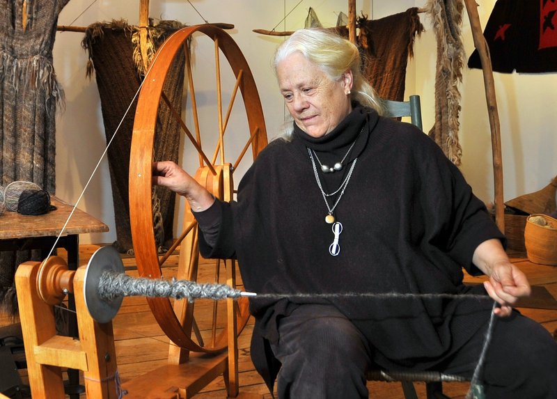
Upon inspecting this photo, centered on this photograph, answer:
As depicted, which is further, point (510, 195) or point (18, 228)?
point (510, 195)

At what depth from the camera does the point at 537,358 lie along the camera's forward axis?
1312 mm

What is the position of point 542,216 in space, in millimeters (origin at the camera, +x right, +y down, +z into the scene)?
(1635, 103, 3713)

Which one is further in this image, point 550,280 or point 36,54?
point 550,280

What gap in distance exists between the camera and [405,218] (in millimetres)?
1480

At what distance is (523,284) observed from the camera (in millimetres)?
1293

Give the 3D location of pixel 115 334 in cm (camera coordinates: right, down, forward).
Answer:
(-70, 58, 258)

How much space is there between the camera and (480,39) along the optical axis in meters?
3.07

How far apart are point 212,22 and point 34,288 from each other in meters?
3.24

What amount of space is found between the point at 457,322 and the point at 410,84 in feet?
11.2

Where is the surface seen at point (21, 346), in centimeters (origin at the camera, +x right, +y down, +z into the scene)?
(-98, 56, 229)

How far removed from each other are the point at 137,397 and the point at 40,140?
1.51 meters

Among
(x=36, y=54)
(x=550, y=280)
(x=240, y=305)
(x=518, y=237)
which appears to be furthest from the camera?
(x=518, y=237)

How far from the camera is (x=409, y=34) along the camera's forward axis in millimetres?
3805

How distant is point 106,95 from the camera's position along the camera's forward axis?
12.1ft

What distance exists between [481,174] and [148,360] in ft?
9.91

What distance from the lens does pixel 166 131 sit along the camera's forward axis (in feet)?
12.6

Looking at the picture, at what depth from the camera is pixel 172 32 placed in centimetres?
362

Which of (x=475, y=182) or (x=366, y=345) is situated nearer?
(x=366, y=345)

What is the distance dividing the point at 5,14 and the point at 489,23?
303cm

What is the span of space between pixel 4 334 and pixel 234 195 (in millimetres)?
1996

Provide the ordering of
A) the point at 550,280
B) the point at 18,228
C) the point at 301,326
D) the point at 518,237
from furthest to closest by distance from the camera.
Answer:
the point at 518,237
the point at 550,280
the point at 18,228
the point at 301,326

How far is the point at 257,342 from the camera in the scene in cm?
155
